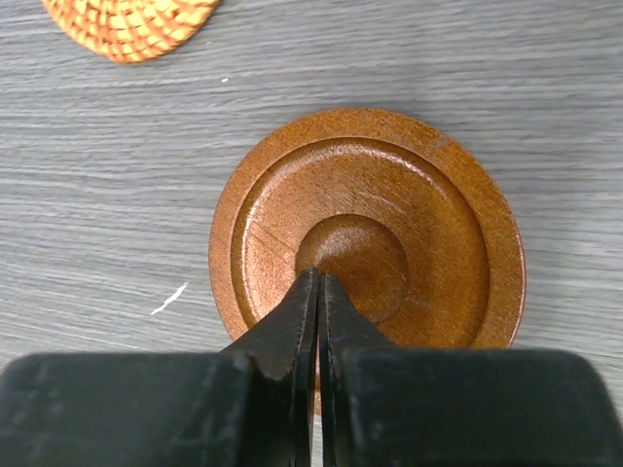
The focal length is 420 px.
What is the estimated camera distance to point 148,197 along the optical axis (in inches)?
7.09

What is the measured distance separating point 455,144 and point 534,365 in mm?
97

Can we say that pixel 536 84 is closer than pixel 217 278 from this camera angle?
Yes

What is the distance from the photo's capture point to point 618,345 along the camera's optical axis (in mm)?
124

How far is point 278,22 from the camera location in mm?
147

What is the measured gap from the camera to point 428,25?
130 millimetres

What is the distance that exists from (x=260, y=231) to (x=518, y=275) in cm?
8.6

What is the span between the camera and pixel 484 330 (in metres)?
0.124

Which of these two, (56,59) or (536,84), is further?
(56,59)

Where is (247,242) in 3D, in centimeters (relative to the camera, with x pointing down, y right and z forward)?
(0.3, -2.3, 15.7)

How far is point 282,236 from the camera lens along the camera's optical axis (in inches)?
5.90

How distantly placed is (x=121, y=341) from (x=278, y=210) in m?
0.109

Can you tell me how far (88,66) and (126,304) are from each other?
0.105 meters

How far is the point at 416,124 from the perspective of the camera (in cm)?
12.3

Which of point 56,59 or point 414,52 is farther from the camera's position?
point 56,59

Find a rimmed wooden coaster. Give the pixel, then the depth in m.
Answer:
(417,243), 0.130 m

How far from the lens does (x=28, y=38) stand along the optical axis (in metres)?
0.191

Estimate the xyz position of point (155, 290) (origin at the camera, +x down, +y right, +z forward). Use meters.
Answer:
(0.025, -0.068, 0.187)
